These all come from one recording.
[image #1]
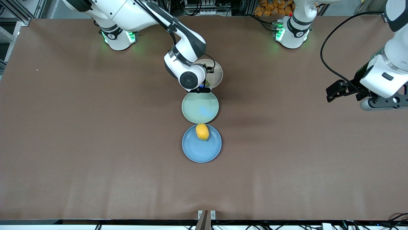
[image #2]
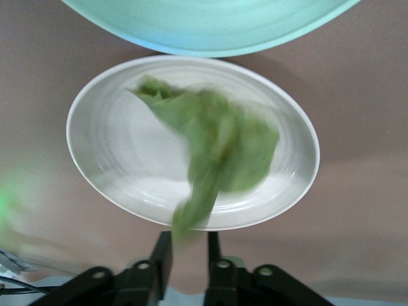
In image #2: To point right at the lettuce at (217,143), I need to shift 0.02 m to the right and 0.07 m up.
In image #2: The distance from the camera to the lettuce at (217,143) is 0.18 m.
